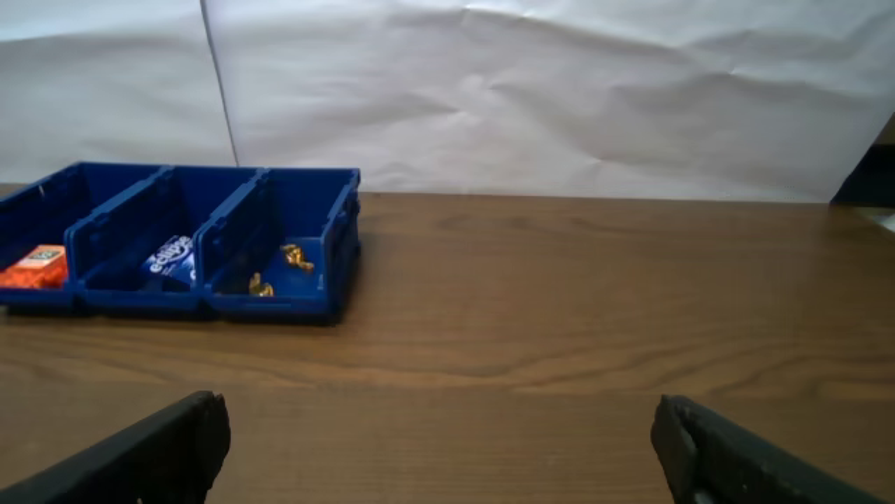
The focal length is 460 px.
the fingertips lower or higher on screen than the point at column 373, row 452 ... higher
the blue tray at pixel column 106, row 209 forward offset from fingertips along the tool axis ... 26.8 centimeters
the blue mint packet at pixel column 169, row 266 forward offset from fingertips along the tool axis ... 27.2 centimeters
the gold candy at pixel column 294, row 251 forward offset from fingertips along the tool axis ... 33.5 centimeters
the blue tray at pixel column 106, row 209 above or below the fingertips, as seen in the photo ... above
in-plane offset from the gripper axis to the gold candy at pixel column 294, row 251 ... 15.9 centimeters left, 14.1 centimeters down
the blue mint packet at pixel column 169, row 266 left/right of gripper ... left
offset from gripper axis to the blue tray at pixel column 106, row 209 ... 28.3 centimeters left, 6.9 centimeters down
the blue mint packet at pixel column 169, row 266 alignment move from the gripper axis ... 24.9 centimeters left, 12.5 centimeters down
